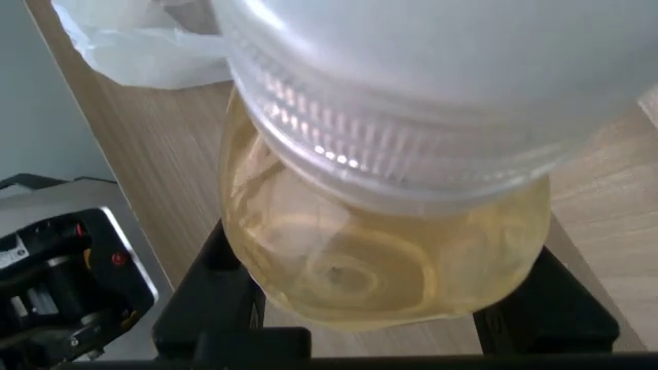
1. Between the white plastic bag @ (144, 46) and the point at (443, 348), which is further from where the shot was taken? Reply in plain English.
Out of the point at (443, 348) and the white plastic bag @ (144, 46), the one further from the camera is the point at (443, 348).
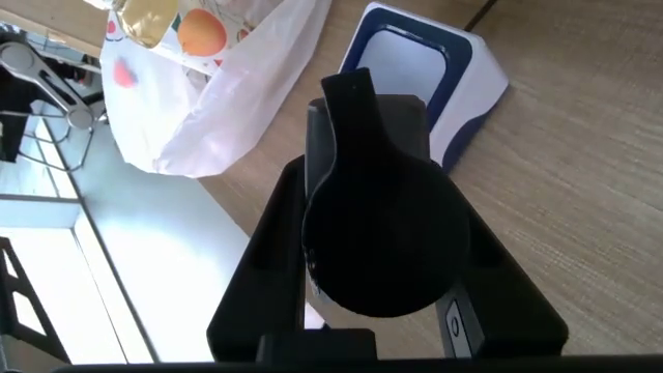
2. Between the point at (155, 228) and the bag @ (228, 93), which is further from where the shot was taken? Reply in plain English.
Out of the bag @ (228, 93) and the point at (155, 228), the one further from the camera is the point at (155, 228).
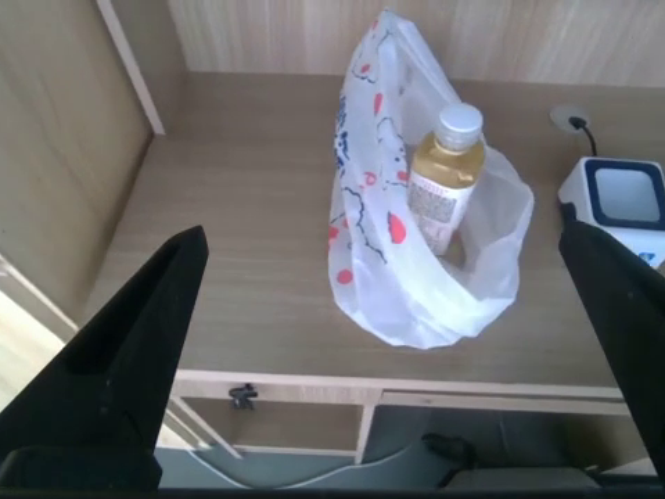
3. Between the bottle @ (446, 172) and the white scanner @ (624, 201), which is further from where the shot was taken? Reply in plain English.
Out of the white scanner @ (624, 201) and the bottle @ (446, 172), the one further from the camera is the white scanner.
